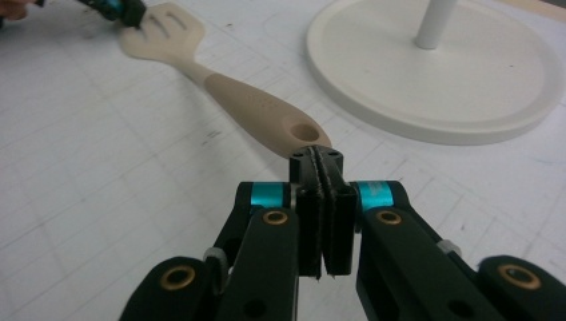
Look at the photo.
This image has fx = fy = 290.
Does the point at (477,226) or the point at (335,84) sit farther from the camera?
The point at (335,84)
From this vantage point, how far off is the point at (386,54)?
24 cm
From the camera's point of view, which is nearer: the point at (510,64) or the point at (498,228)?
The point at (498,228)
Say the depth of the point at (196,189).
18 cm
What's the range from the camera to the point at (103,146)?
20 cm
